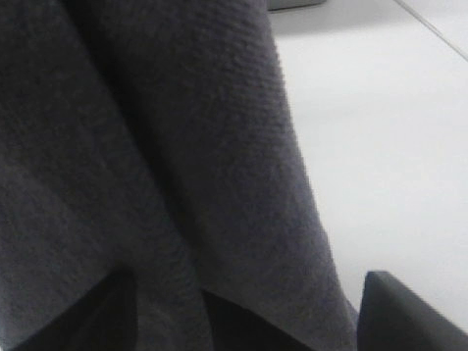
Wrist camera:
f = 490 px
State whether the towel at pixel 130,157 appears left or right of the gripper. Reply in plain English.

With the gripper as reference, the towel at pixel 130,157 sits to the left.

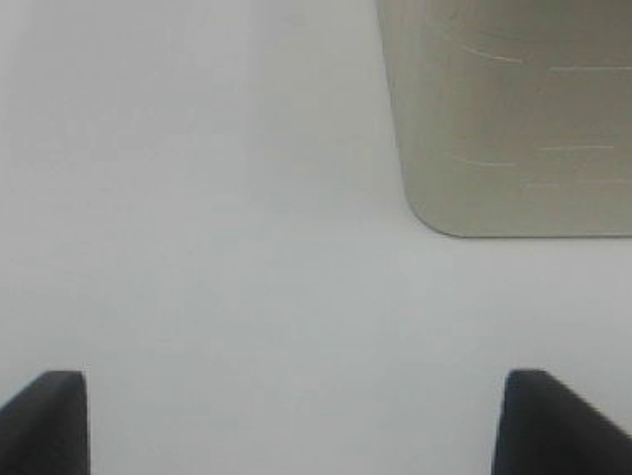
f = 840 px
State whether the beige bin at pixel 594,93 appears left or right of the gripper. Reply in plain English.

With the gripper as reference, the beige bin at pixel 594,93 sits to the right.

